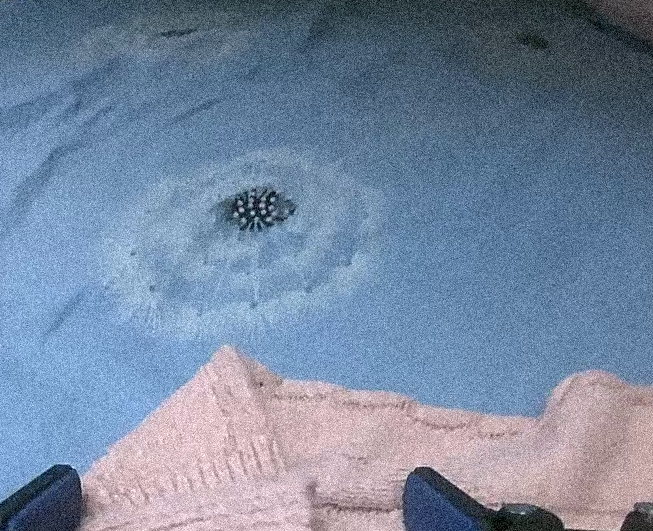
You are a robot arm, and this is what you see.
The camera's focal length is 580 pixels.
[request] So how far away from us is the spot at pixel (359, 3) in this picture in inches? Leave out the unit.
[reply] 23.6
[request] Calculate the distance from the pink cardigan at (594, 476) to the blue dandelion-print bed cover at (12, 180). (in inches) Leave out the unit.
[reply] 12.3
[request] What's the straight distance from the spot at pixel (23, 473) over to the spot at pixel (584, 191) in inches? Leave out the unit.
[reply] 12.3
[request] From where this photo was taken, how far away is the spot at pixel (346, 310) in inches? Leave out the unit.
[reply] 9.0
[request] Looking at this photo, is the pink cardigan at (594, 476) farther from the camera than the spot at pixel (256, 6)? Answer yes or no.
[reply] No.
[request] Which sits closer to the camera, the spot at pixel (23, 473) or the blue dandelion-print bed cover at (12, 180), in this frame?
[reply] spot at pixel (23, 473)
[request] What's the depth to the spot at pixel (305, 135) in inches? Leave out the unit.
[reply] 13.5
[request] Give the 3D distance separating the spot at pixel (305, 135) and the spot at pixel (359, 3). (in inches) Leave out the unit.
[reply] 13.3
